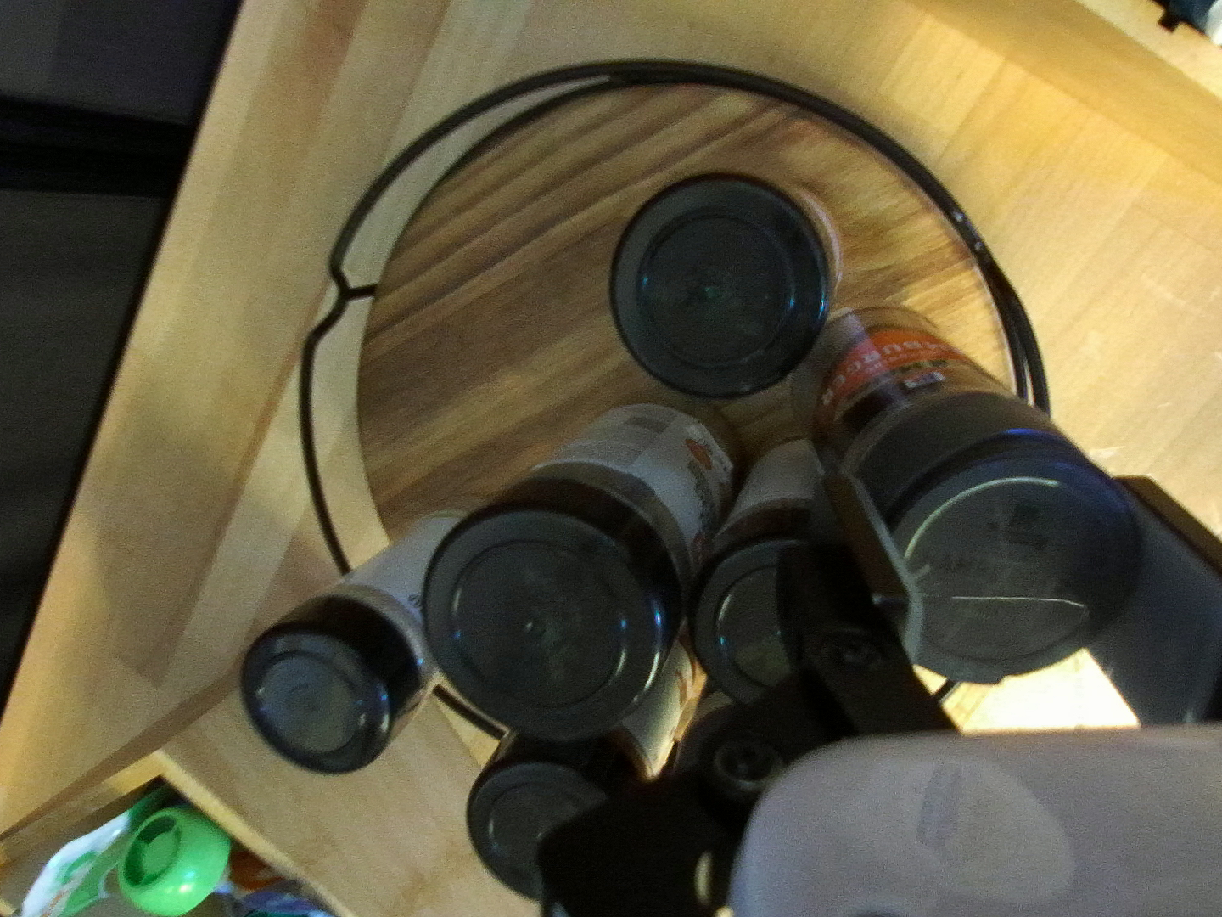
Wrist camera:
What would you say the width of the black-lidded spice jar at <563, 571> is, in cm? 5.0 centimetres
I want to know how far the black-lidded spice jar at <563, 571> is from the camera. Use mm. About 184 millimetres from the camera.
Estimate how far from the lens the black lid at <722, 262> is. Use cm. Close to 17.5 centimetres.
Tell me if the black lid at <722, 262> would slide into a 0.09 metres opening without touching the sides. yes
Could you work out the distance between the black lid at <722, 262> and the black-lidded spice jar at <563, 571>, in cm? Just about 7.0 centimetres.
